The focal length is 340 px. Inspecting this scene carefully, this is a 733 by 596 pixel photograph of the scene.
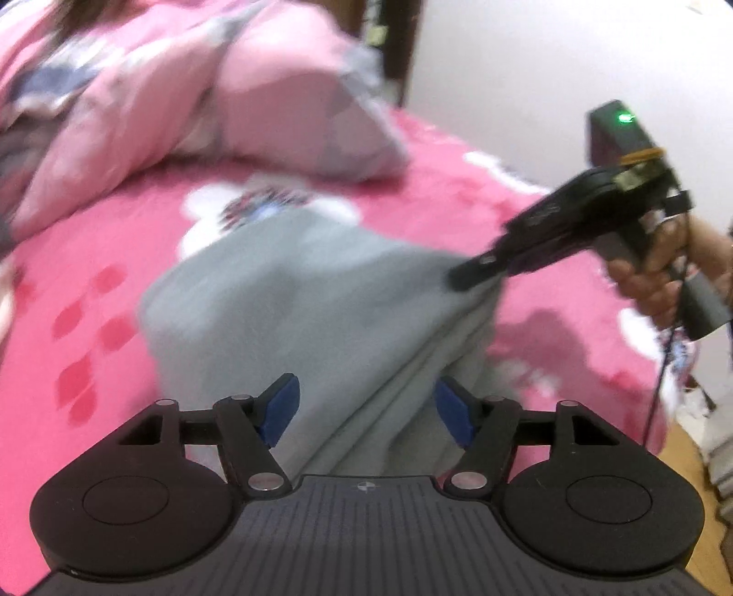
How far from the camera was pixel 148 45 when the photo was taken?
12.20 inches

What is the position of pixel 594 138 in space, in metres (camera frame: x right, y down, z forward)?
(0.155, -0.110, 0.177)

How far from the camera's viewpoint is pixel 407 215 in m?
0.486

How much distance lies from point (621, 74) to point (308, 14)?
125.8 centimetres

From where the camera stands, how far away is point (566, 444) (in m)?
0.066

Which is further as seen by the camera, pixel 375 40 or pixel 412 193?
pixel 375 40

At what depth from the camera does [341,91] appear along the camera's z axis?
37.3cm

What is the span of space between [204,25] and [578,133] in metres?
1.422

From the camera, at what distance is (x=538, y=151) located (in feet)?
4.404

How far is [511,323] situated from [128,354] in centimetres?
38.1

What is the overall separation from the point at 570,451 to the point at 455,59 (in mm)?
2070

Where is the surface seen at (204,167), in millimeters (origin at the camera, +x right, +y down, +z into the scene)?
(-274, -225, 506)

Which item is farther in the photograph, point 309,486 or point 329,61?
point 329,61

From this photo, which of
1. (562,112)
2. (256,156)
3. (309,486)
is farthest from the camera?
(562,112)

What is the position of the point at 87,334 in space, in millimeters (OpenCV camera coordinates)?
(-283, 34, 262)

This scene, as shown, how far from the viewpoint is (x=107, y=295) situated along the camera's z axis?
301mm

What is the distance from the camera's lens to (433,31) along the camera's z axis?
5.151 feet

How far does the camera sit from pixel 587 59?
36.44 inches

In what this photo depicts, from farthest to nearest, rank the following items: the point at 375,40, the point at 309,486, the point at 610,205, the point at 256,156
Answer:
the point at 375,40
the point at 256,156
the point at 610,205
the point at 309,486

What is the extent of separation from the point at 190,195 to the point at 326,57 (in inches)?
10.89

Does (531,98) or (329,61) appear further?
(531,98)

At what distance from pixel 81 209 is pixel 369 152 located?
1.574 feet

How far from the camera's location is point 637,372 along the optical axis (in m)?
0.306
